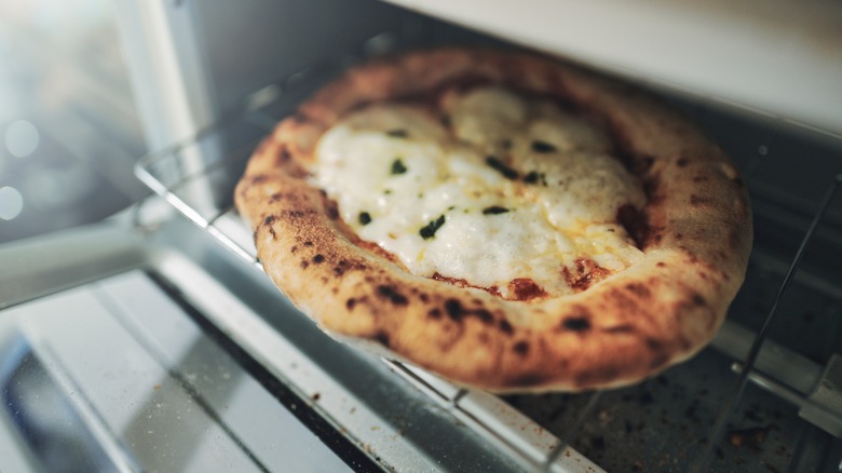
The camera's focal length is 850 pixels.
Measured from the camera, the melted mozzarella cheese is 387 millimetres away.
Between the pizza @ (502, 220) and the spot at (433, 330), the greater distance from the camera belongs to the pizza @ (502, 220).
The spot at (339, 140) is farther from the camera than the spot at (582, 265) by 70 millimetres.
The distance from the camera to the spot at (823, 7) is 253 millimetres.
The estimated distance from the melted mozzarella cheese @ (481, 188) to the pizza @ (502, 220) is 26 millimetres.
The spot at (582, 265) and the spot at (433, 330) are 77 millimetres apart.
